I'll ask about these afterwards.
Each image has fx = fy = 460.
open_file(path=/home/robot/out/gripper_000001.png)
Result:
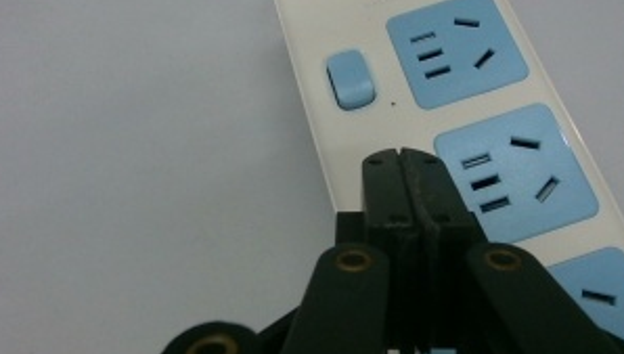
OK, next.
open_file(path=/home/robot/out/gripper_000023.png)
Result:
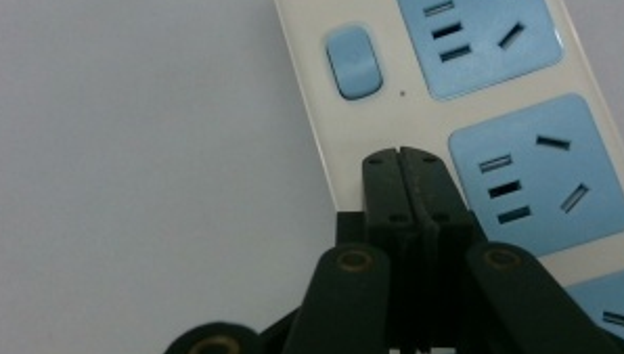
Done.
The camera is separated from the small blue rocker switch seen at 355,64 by 0.114 metres.
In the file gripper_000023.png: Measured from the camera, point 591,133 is 0.099 metres away.
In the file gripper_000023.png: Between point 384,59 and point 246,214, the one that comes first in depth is point 384,59.
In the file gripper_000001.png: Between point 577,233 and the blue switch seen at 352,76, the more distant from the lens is the blue switch seen at 352,76.
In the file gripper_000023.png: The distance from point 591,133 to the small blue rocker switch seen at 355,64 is 0.059 metres.
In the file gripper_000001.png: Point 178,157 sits 0.172 metres from the camera.
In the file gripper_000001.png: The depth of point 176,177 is 0.169 metres.
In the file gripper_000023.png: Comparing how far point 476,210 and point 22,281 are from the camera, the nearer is point 476,210.
